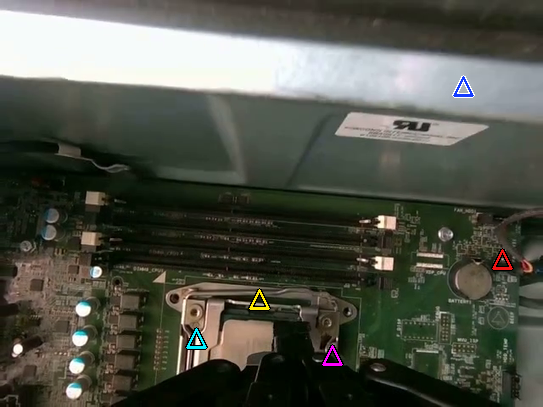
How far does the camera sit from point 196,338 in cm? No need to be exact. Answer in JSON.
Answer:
{"estimate_cm": 17}
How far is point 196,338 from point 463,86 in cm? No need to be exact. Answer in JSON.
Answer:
{"estimate_cm": 17}
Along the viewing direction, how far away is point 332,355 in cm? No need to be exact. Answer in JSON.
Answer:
{"estimate_cm": 12}
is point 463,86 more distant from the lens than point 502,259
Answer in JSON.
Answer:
{"estimate": false}
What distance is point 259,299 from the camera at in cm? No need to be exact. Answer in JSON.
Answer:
{"estimate_cm": 18}
